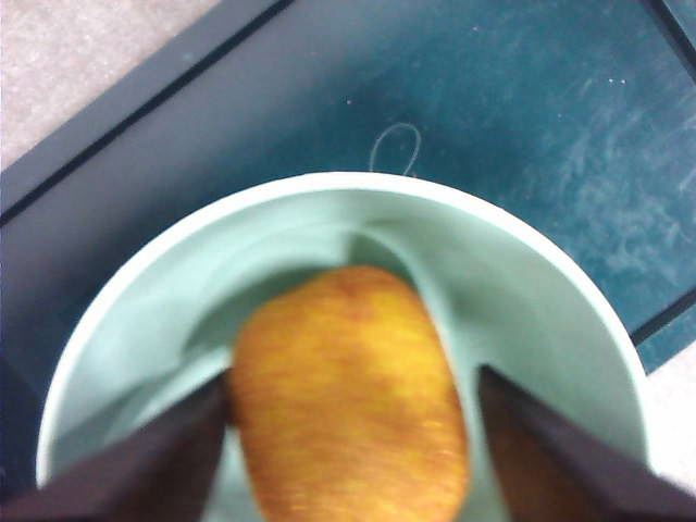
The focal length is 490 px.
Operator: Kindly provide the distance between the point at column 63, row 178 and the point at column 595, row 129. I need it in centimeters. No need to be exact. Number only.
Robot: 16
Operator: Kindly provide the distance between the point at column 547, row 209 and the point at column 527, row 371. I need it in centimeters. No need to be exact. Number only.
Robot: 5
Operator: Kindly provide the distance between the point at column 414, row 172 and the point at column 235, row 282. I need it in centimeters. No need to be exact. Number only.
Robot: 6
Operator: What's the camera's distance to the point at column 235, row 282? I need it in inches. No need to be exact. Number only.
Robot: 5
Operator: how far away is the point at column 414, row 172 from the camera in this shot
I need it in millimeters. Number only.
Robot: 153
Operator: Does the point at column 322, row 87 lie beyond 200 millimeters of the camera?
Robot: no
